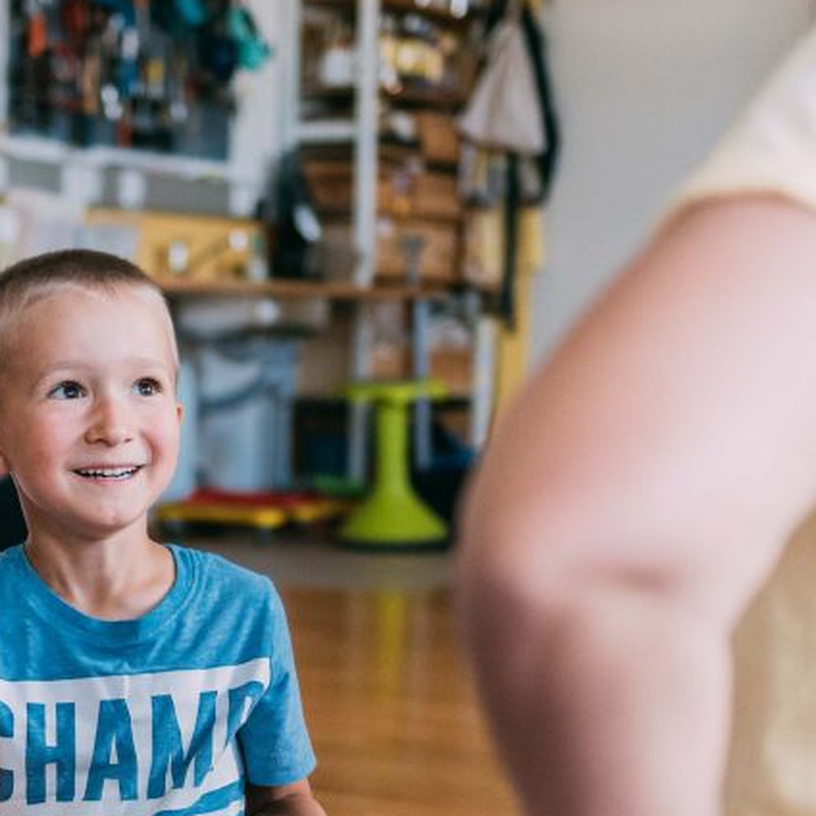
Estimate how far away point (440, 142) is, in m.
7.08
